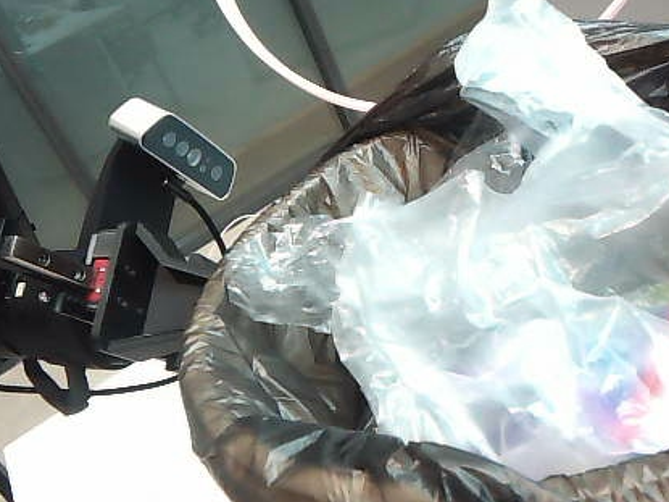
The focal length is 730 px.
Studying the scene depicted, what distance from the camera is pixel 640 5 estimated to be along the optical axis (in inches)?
26.19

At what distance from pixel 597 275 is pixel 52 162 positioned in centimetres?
275.2

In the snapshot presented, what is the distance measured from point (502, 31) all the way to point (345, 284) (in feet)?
0.295

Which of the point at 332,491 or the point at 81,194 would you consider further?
the point at 81,194

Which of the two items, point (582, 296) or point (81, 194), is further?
point (81, 194)

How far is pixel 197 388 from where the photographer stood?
220mm

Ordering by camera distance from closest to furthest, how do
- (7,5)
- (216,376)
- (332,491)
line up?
(332,491)
(216,376)
(7,5)

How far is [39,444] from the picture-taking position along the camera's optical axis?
73.1cm

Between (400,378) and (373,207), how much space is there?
5.7 cm

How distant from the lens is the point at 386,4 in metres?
3.194

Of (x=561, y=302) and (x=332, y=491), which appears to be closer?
(x=332, y=491)

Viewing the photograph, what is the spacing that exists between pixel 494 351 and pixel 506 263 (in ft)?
0.082

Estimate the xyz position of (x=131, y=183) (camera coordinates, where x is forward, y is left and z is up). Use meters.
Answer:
(0.372, 0.102, 0.034)

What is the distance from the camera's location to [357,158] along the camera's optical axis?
1.076ft

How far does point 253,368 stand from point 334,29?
3025mm

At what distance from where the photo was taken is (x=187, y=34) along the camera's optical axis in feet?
9.339

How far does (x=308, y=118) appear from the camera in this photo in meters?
3.181

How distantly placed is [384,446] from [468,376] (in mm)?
45

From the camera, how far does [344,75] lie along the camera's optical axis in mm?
3187

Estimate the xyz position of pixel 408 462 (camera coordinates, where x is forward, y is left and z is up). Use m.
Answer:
(0.154, -0.016, -0.044)

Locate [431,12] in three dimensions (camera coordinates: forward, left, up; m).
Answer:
(3.318, -0.441, 1.087)

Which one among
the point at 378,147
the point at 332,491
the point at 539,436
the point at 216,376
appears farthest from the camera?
the point at 378,147

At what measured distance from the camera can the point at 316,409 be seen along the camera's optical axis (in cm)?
27.2
